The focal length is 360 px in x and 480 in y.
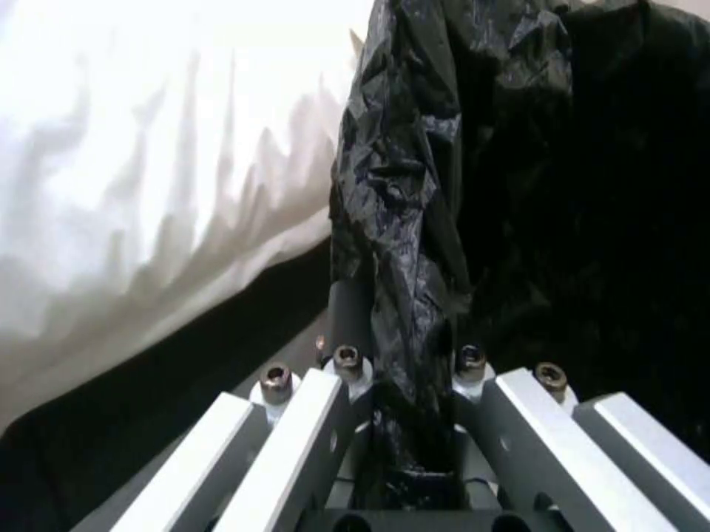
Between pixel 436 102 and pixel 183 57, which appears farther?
pixel 183 57

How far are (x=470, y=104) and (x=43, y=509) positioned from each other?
407 mm

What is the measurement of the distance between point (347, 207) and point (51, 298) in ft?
0.732

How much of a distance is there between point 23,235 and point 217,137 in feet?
0.507

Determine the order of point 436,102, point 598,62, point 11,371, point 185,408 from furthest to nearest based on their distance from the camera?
point 185,408, point 11,371, point 598,62, point 436,102

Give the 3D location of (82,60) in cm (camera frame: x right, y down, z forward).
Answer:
(-19.5, -11.2, 25.3)

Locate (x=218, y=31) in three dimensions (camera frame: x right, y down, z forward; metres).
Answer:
(-0.133, -0.171, 0.341)

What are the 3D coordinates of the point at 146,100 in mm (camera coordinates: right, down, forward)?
(-168, -102, 285)

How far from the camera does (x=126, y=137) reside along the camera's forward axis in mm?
270

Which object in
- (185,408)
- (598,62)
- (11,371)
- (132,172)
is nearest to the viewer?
(598,62)

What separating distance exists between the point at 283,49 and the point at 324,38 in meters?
0.077

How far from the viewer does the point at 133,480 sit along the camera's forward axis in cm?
36.1

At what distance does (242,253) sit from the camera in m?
0.370

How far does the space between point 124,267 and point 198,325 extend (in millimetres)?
139

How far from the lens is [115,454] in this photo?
0.343 metres

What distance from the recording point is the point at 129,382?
34.4cm

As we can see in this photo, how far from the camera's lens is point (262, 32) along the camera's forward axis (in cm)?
38.3

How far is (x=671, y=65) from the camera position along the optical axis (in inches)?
5.87

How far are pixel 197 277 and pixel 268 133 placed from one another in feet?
0.439

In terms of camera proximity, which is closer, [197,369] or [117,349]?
[117,349]

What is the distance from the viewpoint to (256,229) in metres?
0.377

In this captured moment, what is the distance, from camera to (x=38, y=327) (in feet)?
0.738

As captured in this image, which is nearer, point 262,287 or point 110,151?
point 110,151
